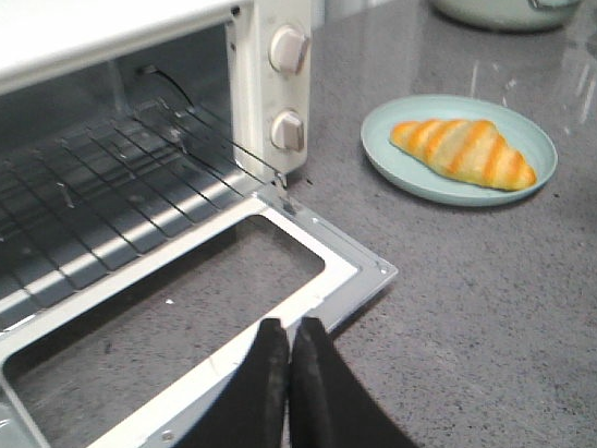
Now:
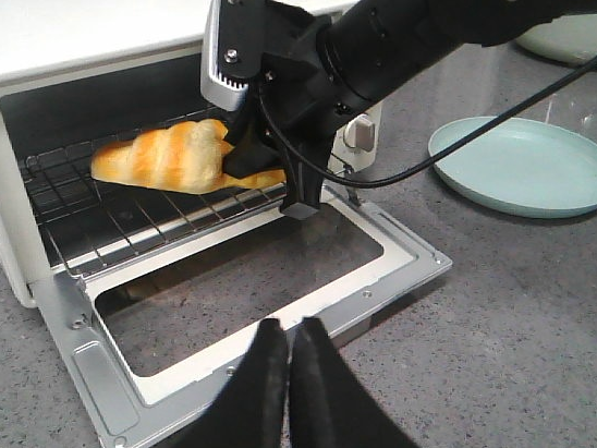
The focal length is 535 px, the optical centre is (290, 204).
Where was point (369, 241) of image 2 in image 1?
[309, 255]
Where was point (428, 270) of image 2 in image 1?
[374, 282]
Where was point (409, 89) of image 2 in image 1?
[335, 70]
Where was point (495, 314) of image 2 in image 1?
[445, 319]
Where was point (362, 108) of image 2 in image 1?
moved
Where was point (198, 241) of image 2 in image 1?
[114, 280]
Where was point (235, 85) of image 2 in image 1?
moved
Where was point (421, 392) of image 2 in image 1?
hidden
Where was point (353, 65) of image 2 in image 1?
moved
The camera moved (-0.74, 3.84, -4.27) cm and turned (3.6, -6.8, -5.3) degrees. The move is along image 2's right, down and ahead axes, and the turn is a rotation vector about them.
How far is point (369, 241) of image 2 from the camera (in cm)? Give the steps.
Match in image 1: (309, 255)
Lens distortion: small
Without the rotation = (309, 255) rotated by (-3.6, 6.8, 5.3) degrees = (367, 294)
Parallax in y = 294 - 241 = 53 px
Pixels from centre = 294 - 204 = 90 px
Depth = (focal length · move down - pixels from centre · move ahead) / parallax = (535 · 3.84 - 90 · (-4.27)) / 53 = (2054.4 - (-384.3)) / 53 = 2438.7 / 53 = 46.0 cm
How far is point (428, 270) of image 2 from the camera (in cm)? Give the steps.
Match in image 1: (374, 282)
Lens distortion: small
Without the rotation = (374, 282) rotated by (-3.6, 6.8, 5.3) degrees = (432, 330)
Parallax in y = 330 - 270 = 60 px
Pixels from centre = 330 - 204 = 126 px
Depth = (focal length · move down - pixels from centre · move ahead) / parallax = (535 · 3.84 - 126 · (-4.27)) / 60 = (2054.4 - (-538.02)) / 60 = 2592.42 / 60 = 43.2 cm
